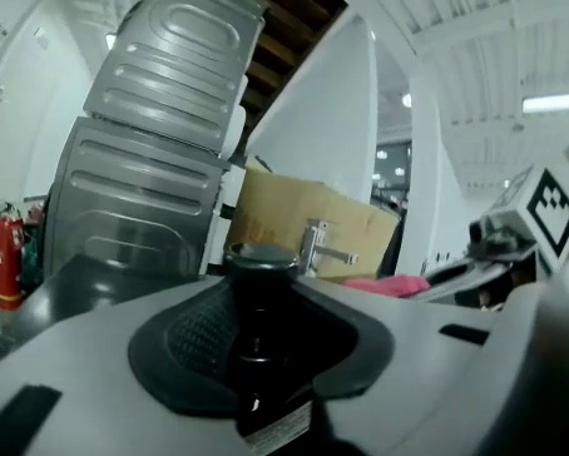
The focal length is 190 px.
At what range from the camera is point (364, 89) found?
3.443 feet

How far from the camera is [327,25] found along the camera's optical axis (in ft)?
3.502

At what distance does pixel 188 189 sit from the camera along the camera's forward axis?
542 millimetres

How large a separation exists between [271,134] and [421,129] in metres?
1.561

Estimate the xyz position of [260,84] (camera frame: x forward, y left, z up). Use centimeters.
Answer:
(154.9, 21.3, 144.4)

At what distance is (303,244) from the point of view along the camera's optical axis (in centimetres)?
49.7

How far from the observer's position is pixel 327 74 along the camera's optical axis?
1.303 metres

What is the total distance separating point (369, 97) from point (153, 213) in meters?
1.380

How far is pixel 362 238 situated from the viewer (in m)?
0.684

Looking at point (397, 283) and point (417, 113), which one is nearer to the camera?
point (397, 283)

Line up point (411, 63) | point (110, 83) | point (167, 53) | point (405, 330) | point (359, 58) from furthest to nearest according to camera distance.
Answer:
point (411, 63) → point (359, 58) → point (167, 53) → point (110, 83) → point (405, 330)

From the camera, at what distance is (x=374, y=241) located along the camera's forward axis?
0.743m

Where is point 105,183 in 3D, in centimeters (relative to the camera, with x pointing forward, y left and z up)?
(38.7, 50.6, 10.3)

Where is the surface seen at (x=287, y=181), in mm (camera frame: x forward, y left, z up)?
(625, -13, 158)

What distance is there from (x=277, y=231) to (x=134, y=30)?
2.779 feet

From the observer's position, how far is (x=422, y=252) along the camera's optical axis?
4.814ft

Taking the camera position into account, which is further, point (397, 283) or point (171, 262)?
point (171, 262)

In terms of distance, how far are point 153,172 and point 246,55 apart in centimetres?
58.2

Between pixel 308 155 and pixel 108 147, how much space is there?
1340 millimetres

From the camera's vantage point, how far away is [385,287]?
0.170 metres

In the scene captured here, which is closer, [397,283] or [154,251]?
[397,283]

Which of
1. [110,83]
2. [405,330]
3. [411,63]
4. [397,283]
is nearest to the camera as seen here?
[405,330]

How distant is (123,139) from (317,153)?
126.8 cm
